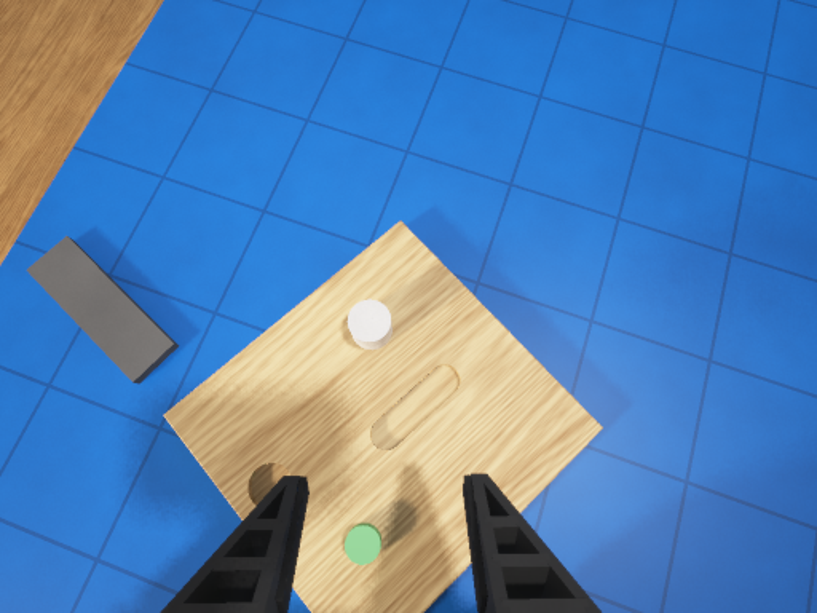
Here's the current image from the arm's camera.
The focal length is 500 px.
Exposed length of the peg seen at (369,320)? 0.6 inches.
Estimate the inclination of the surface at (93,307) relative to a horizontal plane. 0 degrees.
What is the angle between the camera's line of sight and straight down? 16 degrees.
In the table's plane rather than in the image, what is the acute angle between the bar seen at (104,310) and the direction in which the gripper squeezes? 43 degrees.
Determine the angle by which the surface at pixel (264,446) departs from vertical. 90 degrees.
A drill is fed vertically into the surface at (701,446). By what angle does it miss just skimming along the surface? 90 degrees.
